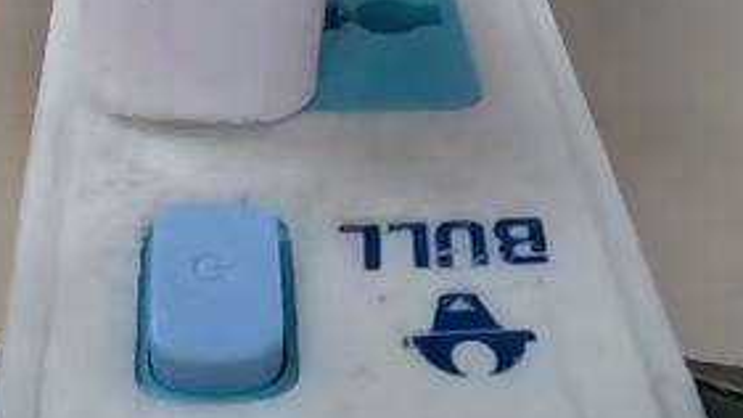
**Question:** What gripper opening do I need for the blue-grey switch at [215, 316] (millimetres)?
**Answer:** Around 11 millimetres.

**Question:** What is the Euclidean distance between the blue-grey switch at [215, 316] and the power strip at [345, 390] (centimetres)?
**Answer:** Around 1.1 centimetres.

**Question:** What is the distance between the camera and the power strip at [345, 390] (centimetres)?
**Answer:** Around 7.9 centimetres.

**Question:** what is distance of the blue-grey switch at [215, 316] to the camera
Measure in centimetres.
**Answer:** Around 7.9 centimetres.

